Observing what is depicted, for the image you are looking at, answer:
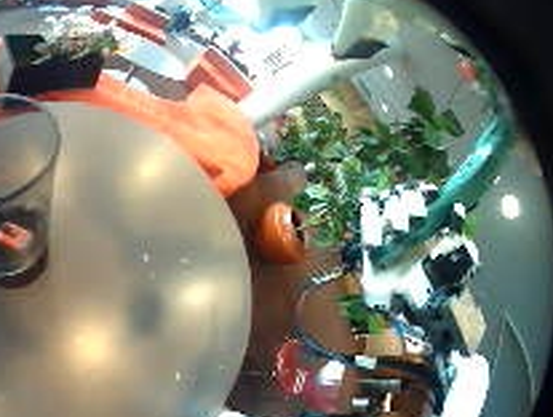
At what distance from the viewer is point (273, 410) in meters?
1.408

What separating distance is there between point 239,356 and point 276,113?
329.8 cm

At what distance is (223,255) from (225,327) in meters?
0.214

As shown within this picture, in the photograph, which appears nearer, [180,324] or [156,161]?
[180,324]

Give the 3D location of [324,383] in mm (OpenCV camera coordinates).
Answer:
(472, 1210, 1152)

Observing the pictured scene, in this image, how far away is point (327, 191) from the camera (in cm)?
113.3

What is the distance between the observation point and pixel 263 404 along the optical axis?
1.316 metres

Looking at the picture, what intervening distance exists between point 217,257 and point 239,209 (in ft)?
5.784

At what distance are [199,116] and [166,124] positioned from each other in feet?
3.143

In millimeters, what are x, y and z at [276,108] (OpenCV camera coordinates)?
(79, -1506, 3079)

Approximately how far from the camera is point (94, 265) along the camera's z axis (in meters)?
0.243

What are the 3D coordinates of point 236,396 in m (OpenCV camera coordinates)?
(-0.200, 1.470, 1.116)

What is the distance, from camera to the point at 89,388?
0.125 m

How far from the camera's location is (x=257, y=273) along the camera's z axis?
2.062 m

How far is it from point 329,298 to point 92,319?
15.032 ft

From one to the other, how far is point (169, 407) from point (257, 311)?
5.537ft

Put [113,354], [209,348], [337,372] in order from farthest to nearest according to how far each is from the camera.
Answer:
[337,372] → [209,348] → [113,354]

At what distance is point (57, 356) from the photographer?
11.3cm

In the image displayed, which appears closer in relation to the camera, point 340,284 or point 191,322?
point 191,322

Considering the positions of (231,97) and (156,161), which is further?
(231,97)

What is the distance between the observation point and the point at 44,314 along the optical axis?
129 millimetres

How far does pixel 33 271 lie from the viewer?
124mm

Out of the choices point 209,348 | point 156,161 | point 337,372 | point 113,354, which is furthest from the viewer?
point 337,372
